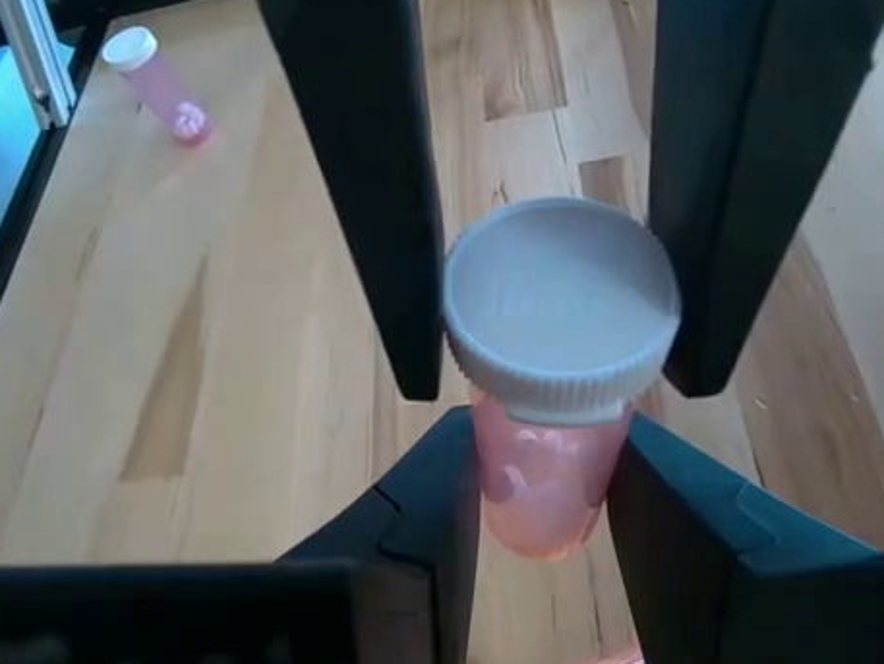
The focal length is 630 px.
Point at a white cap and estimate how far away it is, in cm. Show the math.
Location: (561, 295)
Edge pixels: (443, 311), (679, 311)
Size in pixels = 679 - 443 = 236 px
True size ≈ 2.5 cm
Depth = focal length · true size / size in pixels = 630 · 2.5 / 236 = 6.7 cm
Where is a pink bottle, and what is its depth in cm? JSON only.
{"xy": [132, 55], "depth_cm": 31.4}
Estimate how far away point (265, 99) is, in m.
0.368
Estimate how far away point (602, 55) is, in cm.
33.0
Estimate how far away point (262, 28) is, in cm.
40.4
